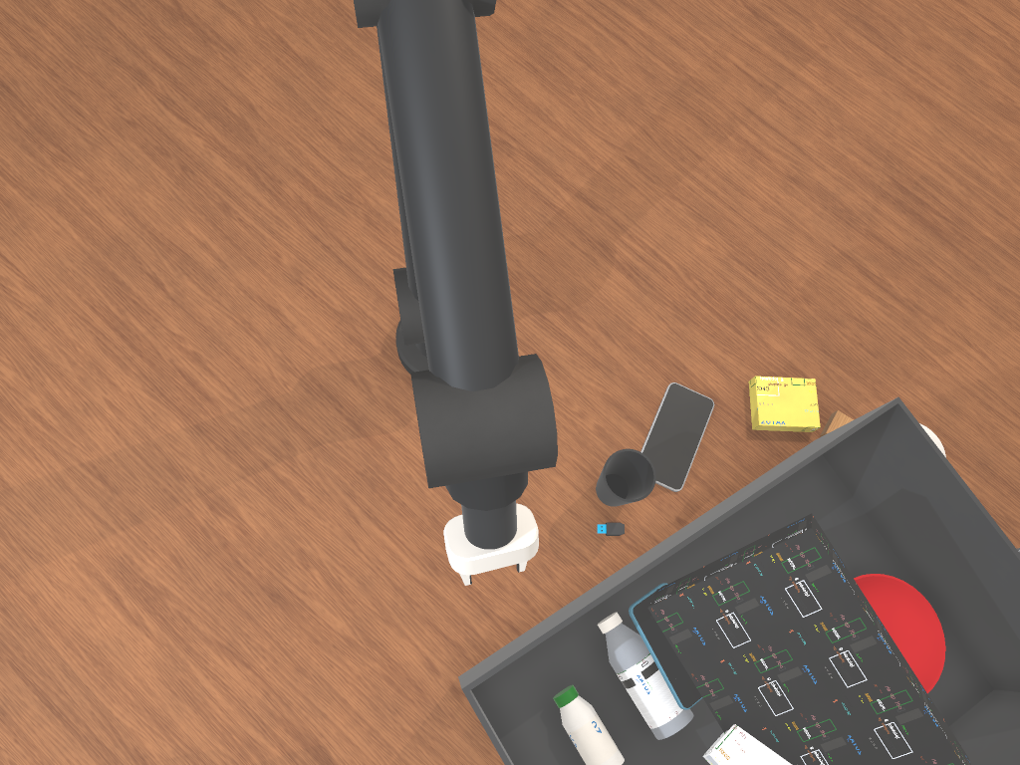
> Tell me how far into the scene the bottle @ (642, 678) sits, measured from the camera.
955 millimetres
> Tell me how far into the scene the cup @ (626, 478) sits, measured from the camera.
1076 millimetres
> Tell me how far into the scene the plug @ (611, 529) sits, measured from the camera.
1054 millimetres
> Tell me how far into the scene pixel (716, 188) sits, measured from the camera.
1243 millimetres
